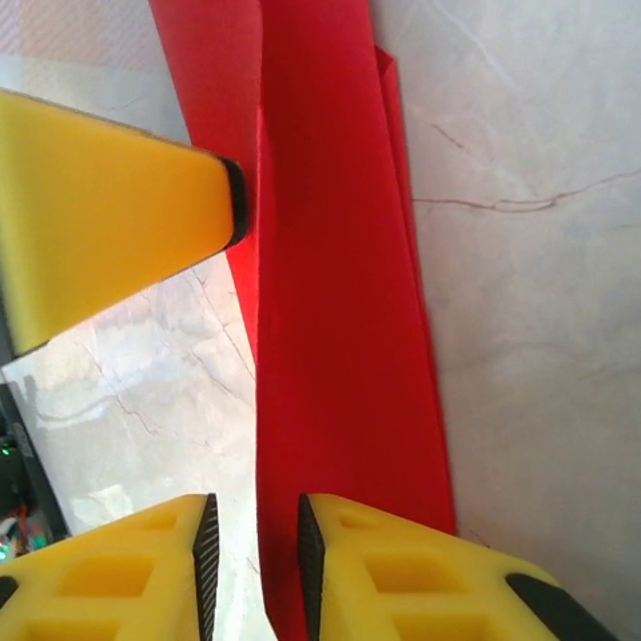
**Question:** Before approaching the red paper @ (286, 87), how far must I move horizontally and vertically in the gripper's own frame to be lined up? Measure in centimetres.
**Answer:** Move 0.5 centimetres right and 6.9 centimetres up.

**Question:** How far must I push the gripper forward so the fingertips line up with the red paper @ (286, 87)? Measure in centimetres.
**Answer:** 3.0 centimetres in the pointing direction.

